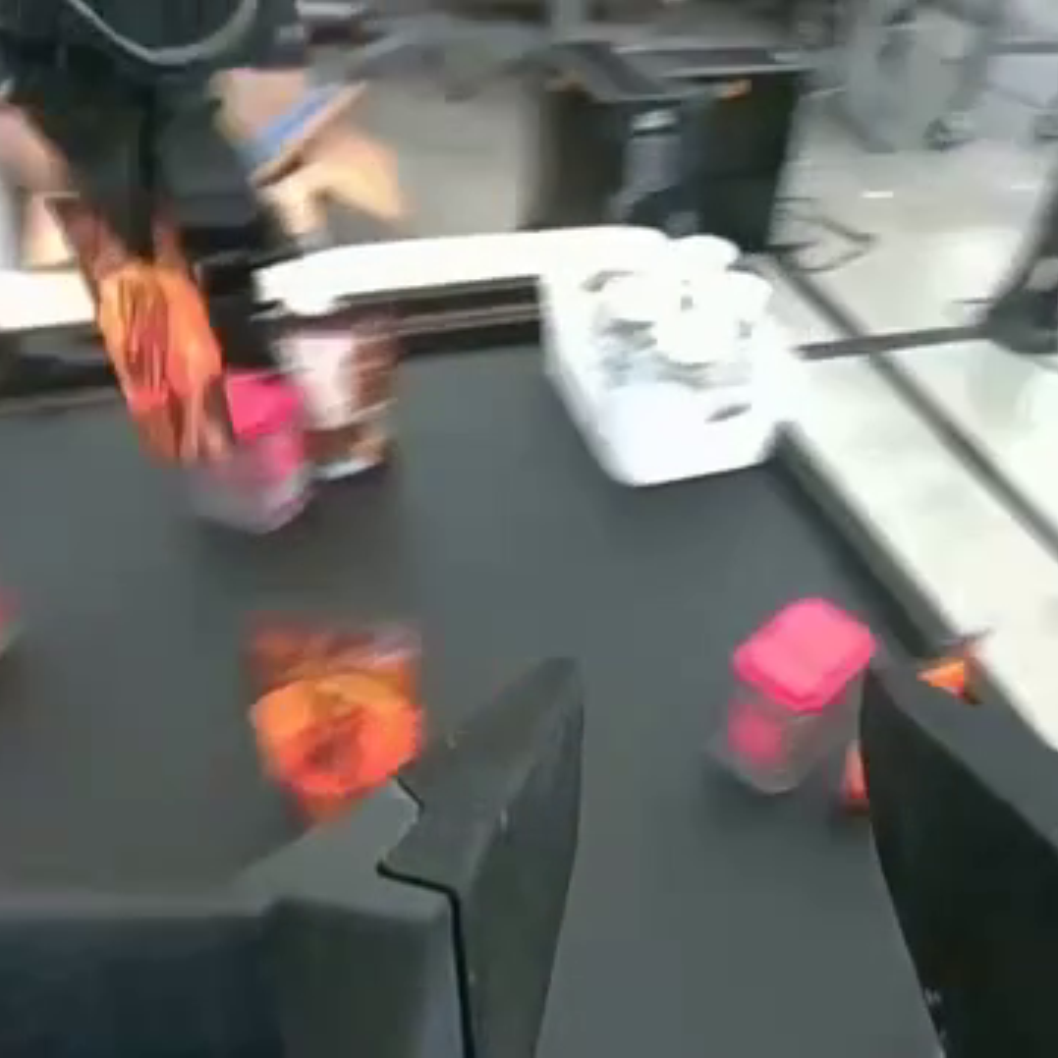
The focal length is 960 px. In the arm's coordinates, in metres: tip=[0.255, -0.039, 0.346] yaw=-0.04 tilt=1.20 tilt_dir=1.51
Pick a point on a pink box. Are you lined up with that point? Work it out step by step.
Pink box: at (800, 661)
Going straight down, the gripper lands: below the image
Error right in the image: about 0.083 m
Error up in the image: about 0.248 m
Image right, in the arm's axes = (cos(yaw), sin(yaw)) = (cos(-0.04), sin(-0.04)) = (0.999, -0.040)
Image up, in the arm's axes = (-sin(yaw), cos(yaw)) = (0.040, 0.999)
Move = error right * image right + error up * image up = 0.083 * (0.999, -0.040) + 0.248 * (0.040, 0.999) = (0.093, 0.244) m
Goal = tip + move = (0.255, -0.039) + (0.093, 0.244) = (0.348, 0.205) m
Distance to move = sqrt(0.093^2 + 0.244^2) = 0.261 m
Lined up (within 0.02 m)? 0.261 >= 0.02, so no
